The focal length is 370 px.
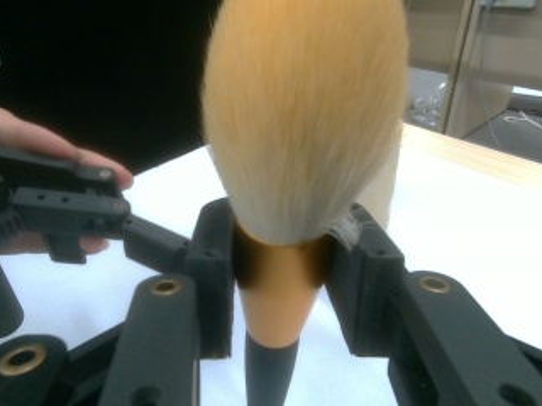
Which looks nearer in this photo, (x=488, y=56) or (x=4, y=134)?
(x=4, y=134)

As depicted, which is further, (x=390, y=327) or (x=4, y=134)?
(x=4, y=134)

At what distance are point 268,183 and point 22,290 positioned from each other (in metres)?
0.336

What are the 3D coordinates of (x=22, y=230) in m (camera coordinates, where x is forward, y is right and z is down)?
(0.155, -0.110, 0.012)

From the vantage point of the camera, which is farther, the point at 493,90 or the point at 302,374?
the point at 493,90

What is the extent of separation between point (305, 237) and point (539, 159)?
1.948 metres

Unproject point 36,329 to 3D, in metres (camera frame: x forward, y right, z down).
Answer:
(0.279, -0.186, 0.100)

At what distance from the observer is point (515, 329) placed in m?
0.261

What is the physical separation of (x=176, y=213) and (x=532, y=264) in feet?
1.051

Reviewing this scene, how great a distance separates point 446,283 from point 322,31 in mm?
51

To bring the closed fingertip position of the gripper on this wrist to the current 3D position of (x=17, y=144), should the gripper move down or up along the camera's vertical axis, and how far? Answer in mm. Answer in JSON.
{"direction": "up", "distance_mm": 34}

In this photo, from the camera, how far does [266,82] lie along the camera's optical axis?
59 mm

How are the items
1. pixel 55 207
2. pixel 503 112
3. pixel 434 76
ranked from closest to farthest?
pixel 55 207
pixel 434 76
pixel 503 112

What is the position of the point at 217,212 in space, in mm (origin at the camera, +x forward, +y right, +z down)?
(91, -13, 2)

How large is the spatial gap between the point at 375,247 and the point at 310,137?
0.027m

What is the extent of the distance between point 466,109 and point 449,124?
100 millimetres

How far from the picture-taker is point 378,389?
0.760ft

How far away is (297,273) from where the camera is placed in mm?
84

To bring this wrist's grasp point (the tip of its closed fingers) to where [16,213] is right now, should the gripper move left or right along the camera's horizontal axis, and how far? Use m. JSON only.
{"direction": "left", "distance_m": 0.110}

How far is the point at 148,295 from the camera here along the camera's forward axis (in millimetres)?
65

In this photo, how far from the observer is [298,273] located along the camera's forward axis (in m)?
0.084

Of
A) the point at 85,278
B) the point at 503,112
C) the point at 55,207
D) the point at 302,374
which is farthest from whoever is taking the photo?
the point at 503,112

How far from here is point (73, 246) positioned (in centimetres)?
17.5

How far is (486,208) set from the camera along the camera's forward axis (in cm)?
36.4

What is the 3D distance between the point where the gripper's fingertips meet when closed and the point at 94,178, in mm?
105

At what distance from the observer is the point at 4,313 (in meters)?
0.194

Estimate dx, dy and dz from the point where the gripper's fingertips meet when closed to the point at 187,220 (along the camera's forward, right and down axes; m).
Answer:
(0.264, -0.088, 0.012)
